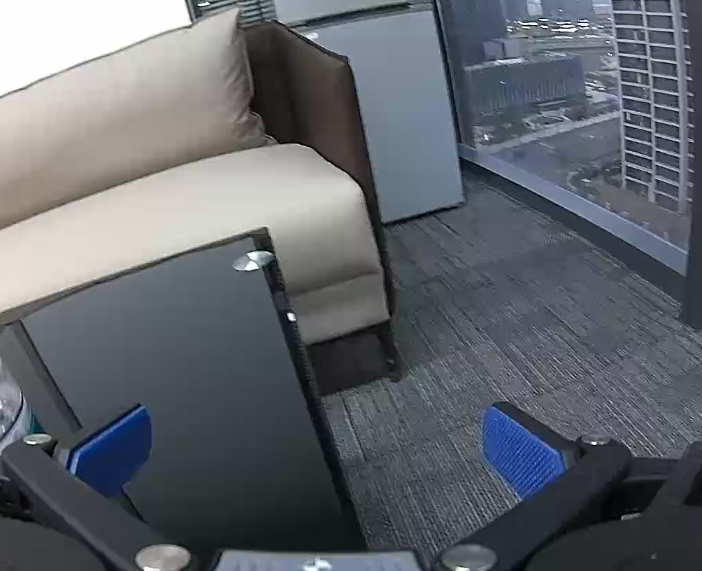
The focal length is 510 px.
The z-distance from the camera to the surface at (697,418) is 76.4 cm.
The z-distance from the camera to the beige sofa at pixel (125,193) is 105.2 cm.
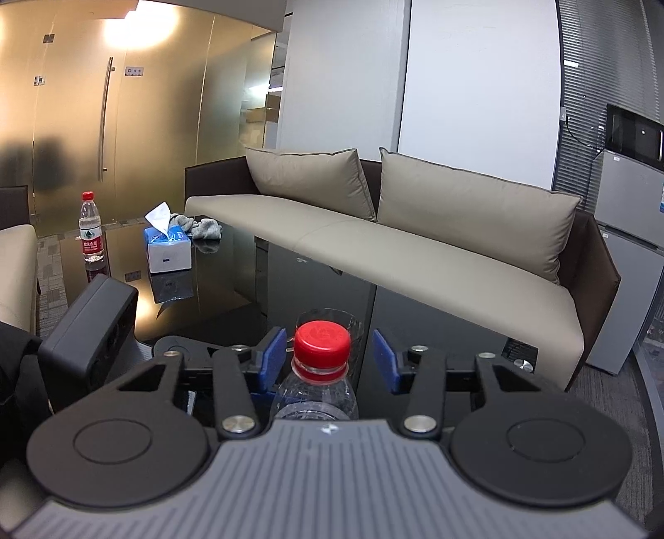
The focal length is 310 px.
The z-distance from the camera to the grey cloth at pixel (199,228) is 89.8 cm.
The z-distance from the camera to the beige sofa at pixel (415,249) is 112.3 cm.
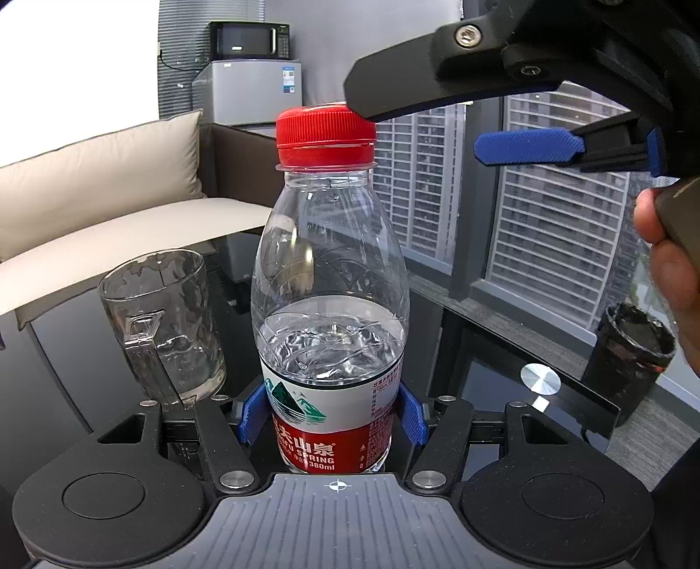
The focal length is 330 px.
The z-distance from the camera to the red cap at pixel (326,136) is 7.7 cm.
The z-distance from the camera to the surface at (437,317) is 32.3 cm.
